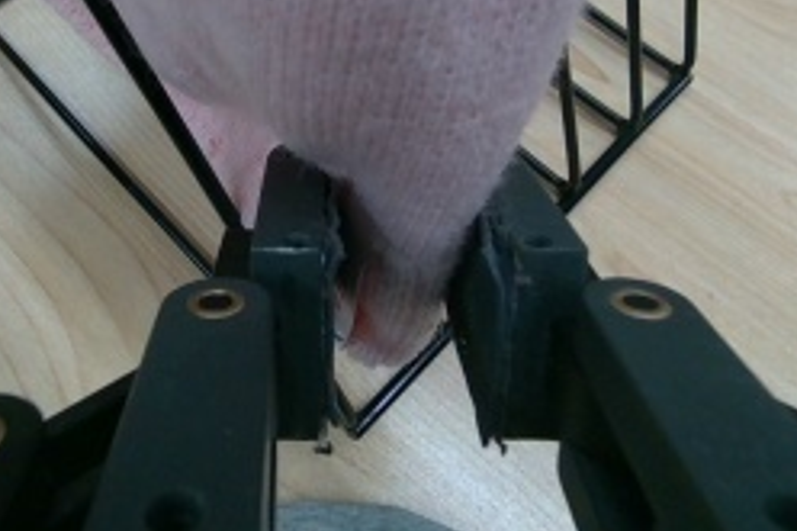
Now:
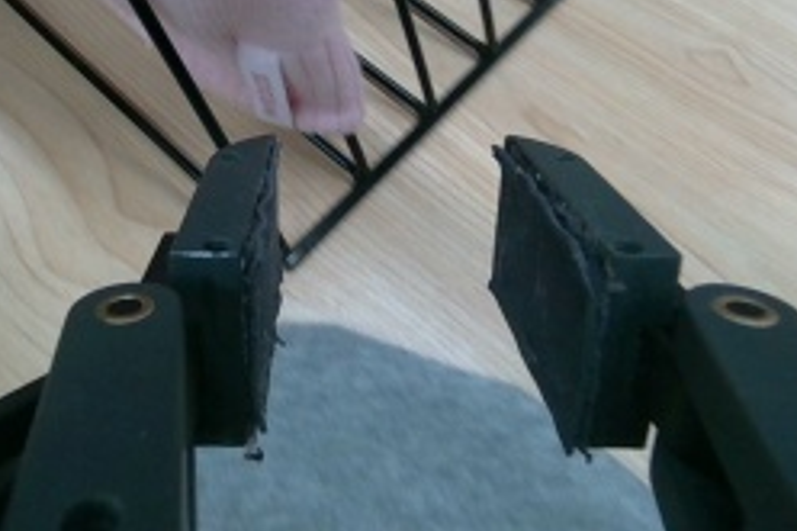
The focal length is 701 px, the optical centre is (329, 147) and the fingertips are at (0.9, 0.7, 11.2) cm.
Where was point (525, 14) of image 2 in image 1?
[607, 145]
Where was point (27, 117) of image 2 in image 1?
[77, 246]
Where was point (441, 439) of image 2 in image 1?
out of view
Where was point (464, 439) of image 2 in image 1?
out of view
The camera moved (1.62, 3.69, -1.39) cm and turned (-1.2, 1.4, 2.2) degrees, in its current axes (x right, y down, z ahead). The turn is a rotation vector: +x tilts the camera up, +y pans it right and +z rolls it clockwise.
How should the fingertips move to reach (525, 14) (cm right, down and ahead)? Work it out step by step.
Same point in image 1: (607, 145)
Lens distortion: small
Corrected for the turn = (607, 145) rotated by (1.2, -1.4, -2.2) degrees = (587, 120)
Shift in y = 120 - 14 = 106 px
Pixels from centre = 120 - 147 = -27 px
Depth = (focal length × move down - pixels from centre × move ahead) / shift = (701 × 3.69 - (-27) × (-1.39)) / 106 = (2586.69 - 37.53) / 106 = 2549.16 / 106 = 24.0 cm
Right of the camera = (x - centre x) × depth / focal length = (525 - 329) × 24.0 / 701 = 6.7 cm
Down from the camera = (y - centre y) × depth / focal length = (14 - 147) × 24.0 / 701 = -4.6 cm
From the fingertips = (right, down, depth) - fingertips = (6.7, -4.6, 24.0) - (0.9, 0.7, 11.2) = (5.8, -5.3, 12.8) cm
Between the fingers? no
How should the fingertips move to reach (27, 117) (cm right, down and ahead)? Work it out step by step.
Same point in image 1: (77, 246)
Lens distortion: small
Corrected for the turn = (77, 246) rotated by (1.2, -1.4, -2.2) degrees = (62, 242)
Shift in y = 242 - 117 = 125 px
Pixels from centre = 242 - 147 = 95 px
Depth = (focal length × move down - pixels from centre × move ahead) / shift = (701 × 3.69 - 95 × (-1.39)) / 125 = (2586.69 - (-132.05)) / 125 = 2718.74 / 125 = 21.7 cm
Right of the camera = (x - centre x) × depth / focal length = (27 - 329) × 21.7 / 701 = -9.3 cm
Down from the camera = (y - centre y) × depth / focal length = (117 - 147) × 21.7 / 701 = -0.9 cm
From the fingertips = (right, down, depth) - fingertips = (-9.3, -0.9, 21.7) - (0.9, 0.7, 11.2) = (-10.2, -1.6, 10.5) cm
Between the fingers? no
